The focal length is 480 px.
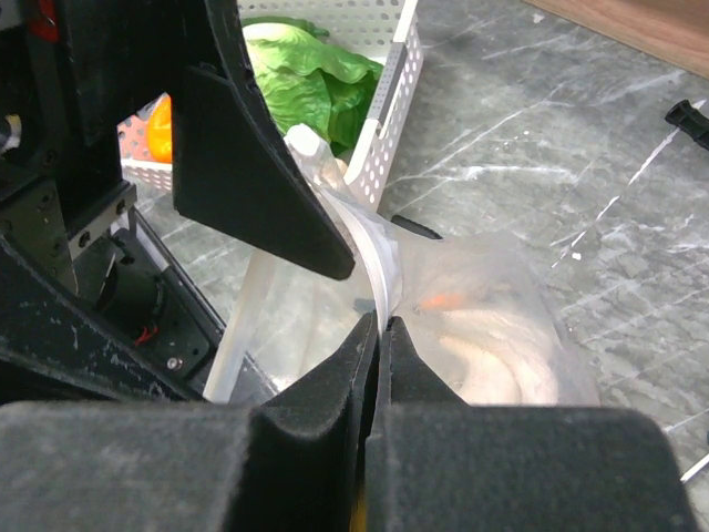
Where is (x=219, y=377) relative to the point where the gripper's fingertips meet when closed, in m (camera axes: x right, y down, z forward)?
(-0.070, 0.033, 0.080)

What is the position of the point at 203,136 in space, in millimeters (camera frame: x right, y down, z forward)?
(-53, -46, 175)

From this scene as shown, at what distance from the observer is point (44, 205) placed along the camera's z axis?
0.14 meters

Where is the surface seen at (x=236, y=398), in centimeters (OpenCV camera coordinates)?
(-10.4, 11.8, 43.9)

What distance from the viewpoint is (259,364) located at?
443 millimetres

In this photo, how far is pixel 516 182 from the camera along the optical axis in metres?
0.41

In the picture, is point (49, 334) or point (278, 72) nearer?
point (49, 334)

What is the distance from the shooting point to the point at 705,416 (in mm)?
303

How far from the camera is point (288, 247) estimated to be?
197mm

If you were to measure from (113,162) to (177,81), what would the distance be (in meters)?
0.04

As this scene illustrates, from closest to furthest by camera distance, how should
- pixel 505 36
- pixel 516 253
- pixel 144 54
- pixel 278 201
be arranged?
1. pixel 144 54
2. pixel 278 201
3. pixel 516 253
4. pixel 505 36

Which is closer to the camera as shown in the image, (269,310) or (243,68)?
(243,68)

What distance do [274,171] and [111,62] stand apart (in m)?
0.06

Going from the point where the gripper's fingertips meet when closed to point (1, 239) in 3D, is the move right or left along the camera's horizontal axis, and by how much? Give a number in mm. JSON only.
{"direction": "left", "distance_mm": 75}

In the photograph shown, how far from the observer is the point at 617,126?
0.40m

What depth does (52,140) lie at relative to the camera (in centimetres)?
14.8

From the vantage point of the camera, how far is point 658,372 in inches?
12.70

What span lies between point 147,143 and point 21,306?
46.6 cm

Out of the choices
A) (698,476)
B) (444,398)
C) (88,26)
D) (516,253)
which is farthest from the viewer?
(516,253)

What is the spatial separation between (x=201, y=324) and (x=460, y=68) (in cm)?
36.1

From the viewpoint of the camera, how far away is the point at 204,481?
31 mm

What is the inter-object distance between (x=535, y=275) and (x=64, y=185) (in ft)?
1.06

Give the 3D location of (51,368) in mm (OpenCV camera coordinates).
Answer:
(-59, 20, 99)

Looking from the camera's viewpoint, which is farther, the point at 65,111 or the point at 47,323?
the point at 65,111

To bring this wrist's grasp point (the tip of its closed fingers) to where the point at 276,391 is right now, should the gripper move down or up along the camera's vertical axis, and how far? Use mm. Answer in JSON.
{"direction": "down", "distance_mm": 92}

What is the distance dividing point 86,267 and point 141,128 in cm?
19.2

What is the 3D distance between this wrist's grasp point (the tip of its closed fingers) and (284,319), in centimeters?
31.1
